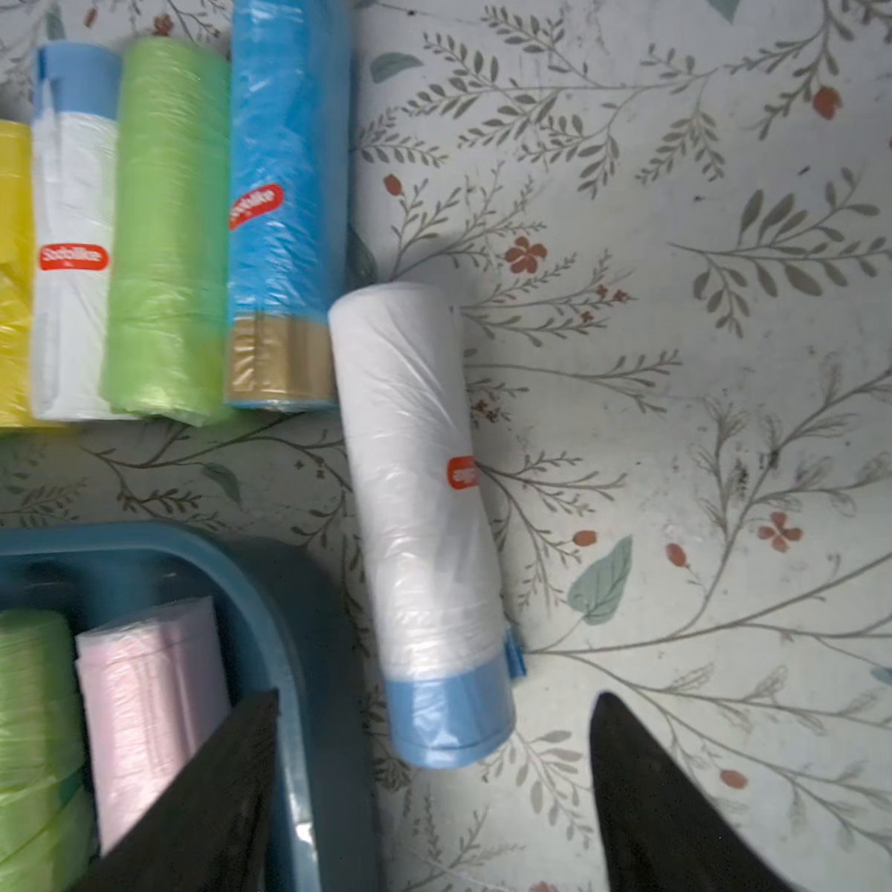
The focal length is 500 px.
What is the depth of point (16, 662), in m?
0.20
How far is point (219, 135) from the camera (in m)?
0.19
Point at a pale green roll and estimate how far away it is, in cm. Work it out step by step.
Pixel: (163, 376)
Endpoints: (116, 232), (227, 230)
Span in the image = √((227 - 116)² + (232 - 230)²) = 111 px
Real span ≈ 4.4 cm
Distance = focal length × real span / span in the image = 500 × 4.4 / 111 = 19.8 cm
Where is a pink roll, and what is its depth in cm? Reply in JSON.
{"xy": [148, 664], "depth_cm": 18.1}
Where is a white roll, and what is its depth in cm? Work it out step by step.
Pixel: (79, 72)
Endpoints: (71, 43), (79, 420)
Span in the image = √((79 - 71)² + (420 - 43)²) = 377 px
Real span ≈ 14.4 cm
Distance = focal length × real span / span in the image = 500 × 14.4 / 377 = 19.1 cm
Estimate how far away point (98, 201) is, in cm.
20.1
